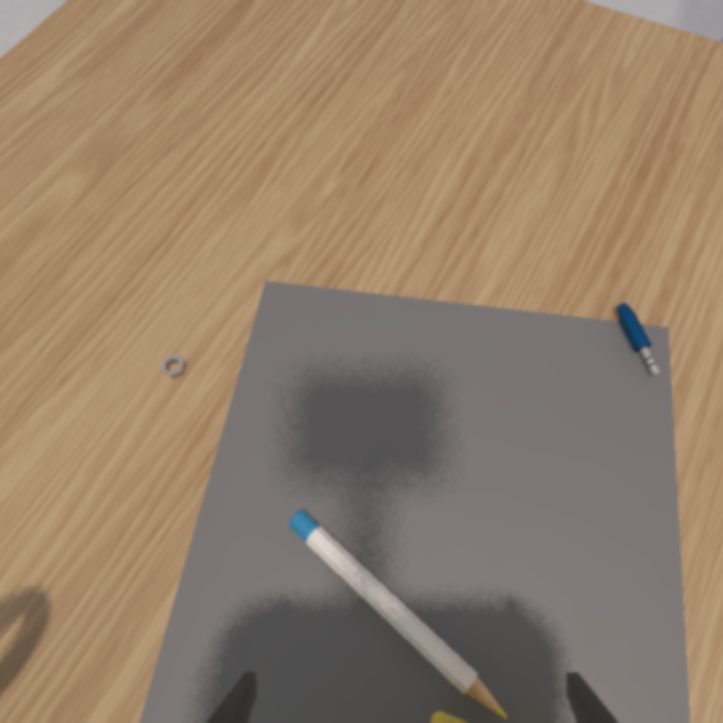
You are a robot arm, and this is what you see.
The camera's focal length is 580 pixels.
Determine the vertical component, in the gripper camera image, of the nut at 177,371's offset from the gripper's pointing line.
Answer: 6 cm up.
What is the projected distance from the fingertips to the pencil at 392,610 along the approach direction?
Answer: Roughly 7 cm.
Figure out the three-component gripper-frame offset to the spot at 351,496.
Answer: 3 cm left, 1 cm up and 10 cm forward.
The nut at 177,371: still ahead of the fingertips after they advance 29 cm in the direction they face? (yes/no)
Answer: No.
